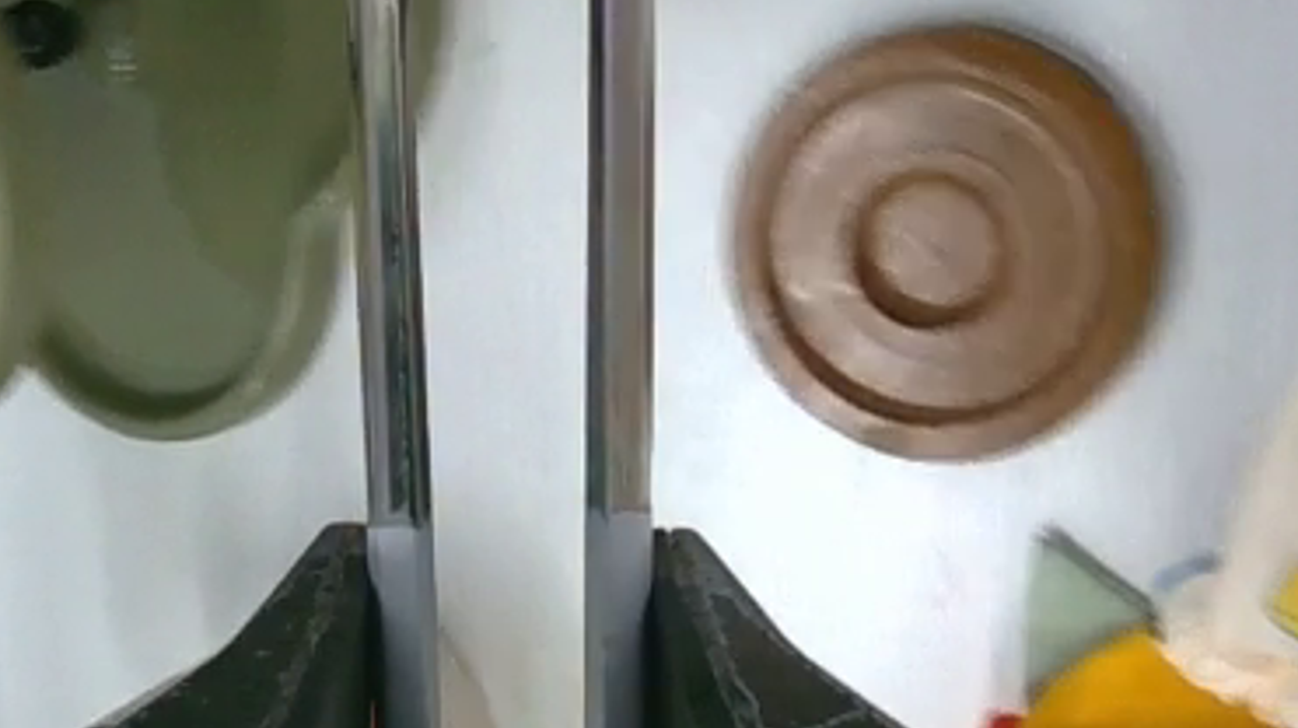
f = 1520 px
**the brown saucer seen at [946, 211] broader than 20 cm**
no

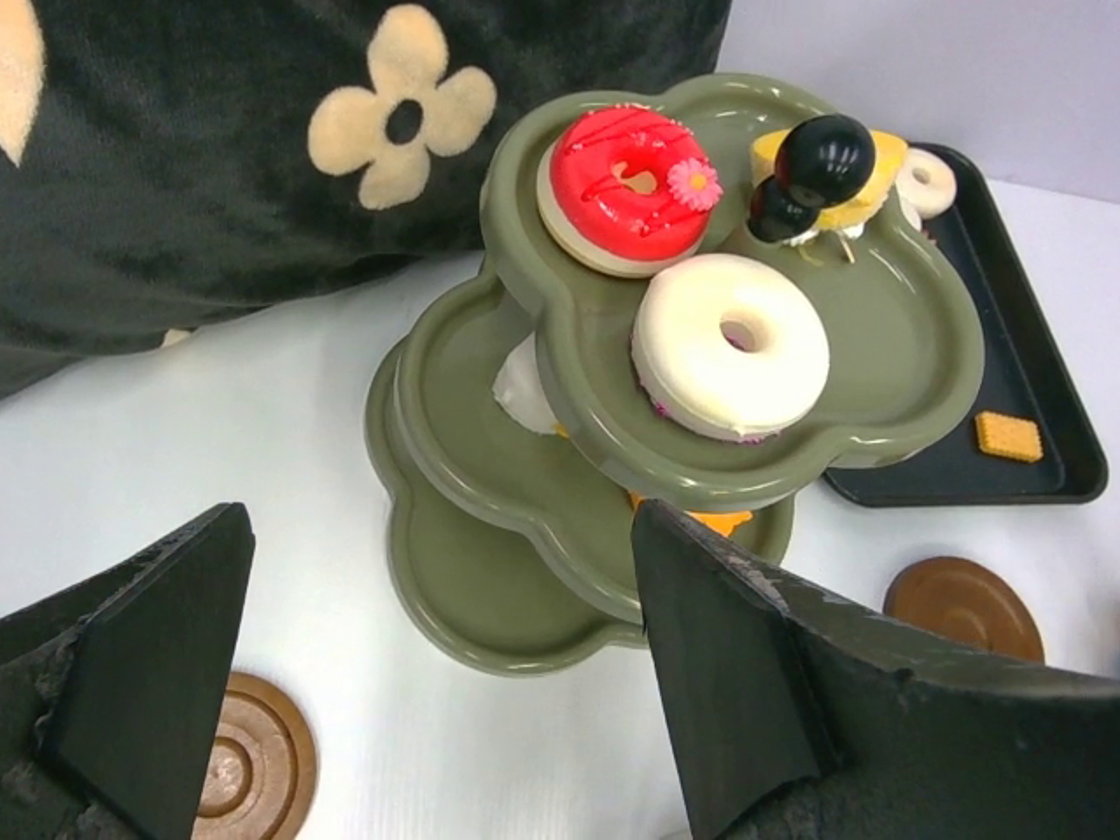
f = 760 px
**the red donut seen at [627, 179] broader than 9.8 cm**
no

